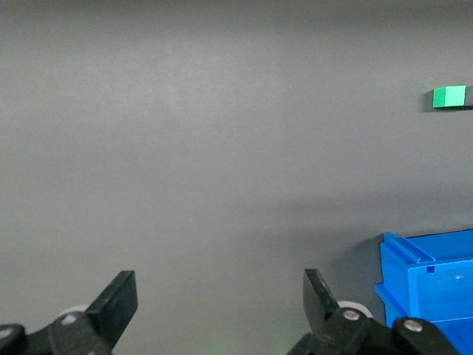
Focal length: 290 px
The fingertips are 43.0 cm off the table.
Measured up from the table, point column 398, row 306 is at 9.2 cm.
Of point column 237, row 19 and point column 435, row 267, point column 435, row 267 is higher.
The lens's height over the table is 58.0 cm.
